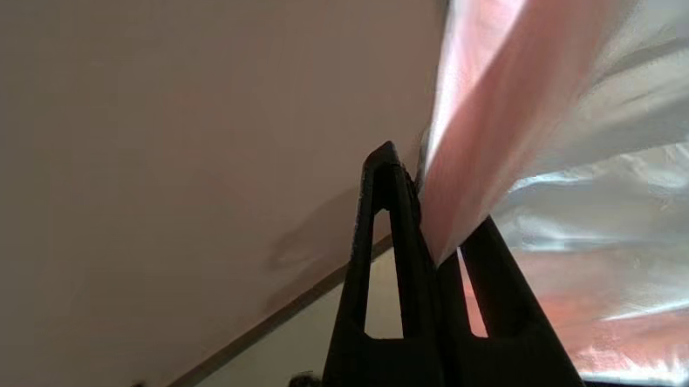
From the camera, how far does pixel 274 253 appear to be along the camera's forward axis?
737mm

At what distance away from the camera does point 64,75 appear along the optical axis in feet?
1.707

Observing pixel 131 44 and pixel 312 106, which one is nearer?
pixel 131 44

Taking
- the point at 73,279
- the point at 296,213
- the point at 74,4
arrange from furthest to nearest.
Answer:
1. the point at 296,213
2. the point at 73,279
3. the point at 74,4

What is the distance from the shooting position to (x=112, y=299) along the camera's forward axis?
63.4 cm

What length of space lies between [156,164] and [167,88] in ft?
0.265

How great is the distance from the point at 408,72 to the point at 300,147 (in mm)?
178

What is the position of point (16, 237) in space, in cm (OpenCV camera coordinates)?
(-31.5, 4.2, 55.3)

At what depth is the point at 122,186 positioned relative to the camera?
0.585 m

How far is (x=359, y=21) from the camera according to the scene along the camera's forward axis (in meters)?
0.665

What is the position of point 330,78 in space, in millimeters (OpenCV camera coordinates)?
(-16, -138, 673)

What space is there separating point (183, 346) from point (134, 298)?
0.339 ft

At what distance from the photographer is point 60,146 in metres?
0.539

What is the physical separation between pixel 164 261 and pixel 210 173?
11.7 centimetres

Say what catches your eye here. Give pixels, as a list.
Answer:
- red-pink band [500,106]

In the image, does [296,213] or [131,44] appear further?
[296,213]

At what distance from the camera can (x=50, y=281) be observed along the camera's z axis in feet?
1.929

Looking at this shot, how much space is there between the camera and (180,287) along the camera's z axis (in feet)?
2.240
